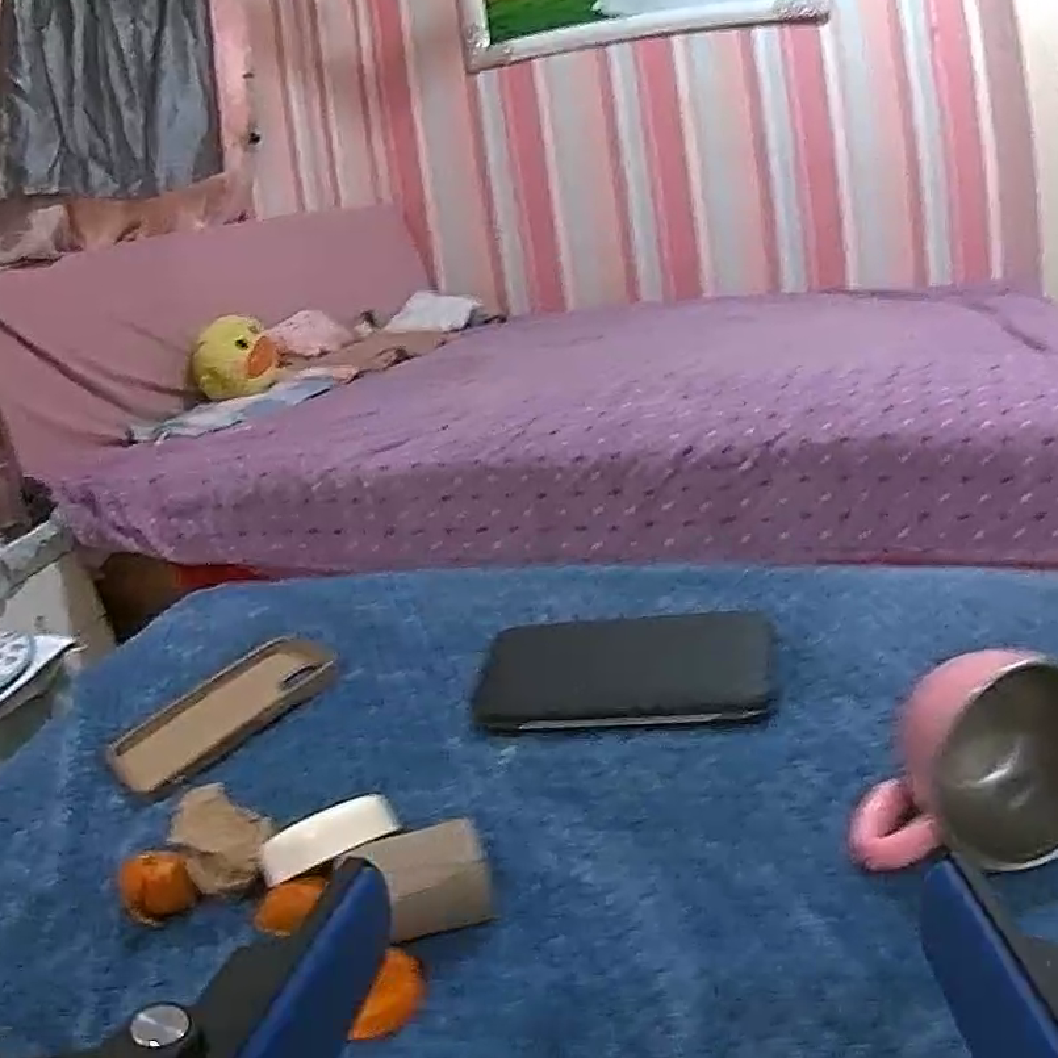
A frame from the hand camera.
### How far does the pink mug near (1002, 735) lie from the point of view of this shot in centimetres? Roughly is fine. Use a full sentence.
From the lens, the pink mug near (1002, 735) is about 29 centimeters away.

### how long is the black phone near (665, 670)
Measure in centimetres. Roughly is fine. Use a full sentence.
At full length, the black phone near (665, 670) measures close to 15 centimeters.

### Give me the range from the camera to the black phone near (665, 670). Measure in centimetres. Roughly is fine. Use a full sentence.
From the viewpoint of this photo, the black phone near (665, 670) is 41 centimeters away.

